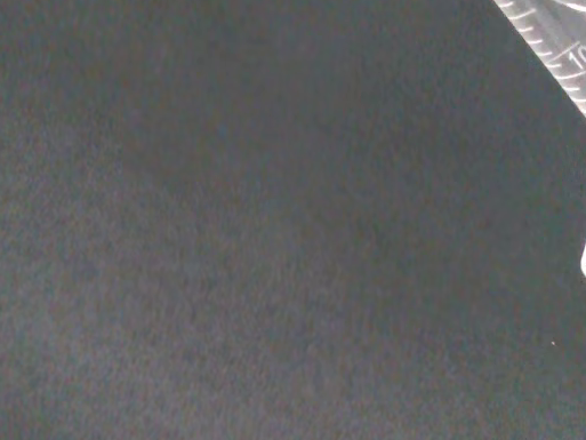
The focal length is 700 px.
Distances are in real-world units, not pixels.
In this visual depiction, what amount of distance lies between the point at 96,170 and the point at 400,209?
0.387ft

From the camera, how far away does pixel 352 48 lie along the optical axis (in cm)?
26.2

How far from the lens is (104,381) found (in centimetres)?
27.5

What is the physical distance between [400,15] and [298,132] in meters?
0.056

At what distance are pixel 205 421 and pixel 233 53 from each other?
0.144m

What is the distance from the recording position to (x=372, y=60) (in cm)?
26.2

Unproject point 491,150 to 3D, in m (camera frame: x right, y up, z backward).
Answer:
(0.073, 0.026, -0.261)

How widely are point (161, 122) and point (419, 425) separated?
0.153 meters

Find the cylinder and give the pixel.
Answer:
[572, 58]

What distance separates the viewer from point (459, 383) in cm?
26.7

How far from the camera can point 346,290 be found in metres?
0.268

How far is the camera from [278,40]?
26.4 cm

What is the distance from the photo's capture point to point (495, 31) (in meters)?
0.259

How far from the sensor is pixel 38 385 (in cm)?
27.7

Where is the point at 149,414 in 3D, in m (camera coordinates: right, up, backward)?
(-0.057, -0.077, -0.275)
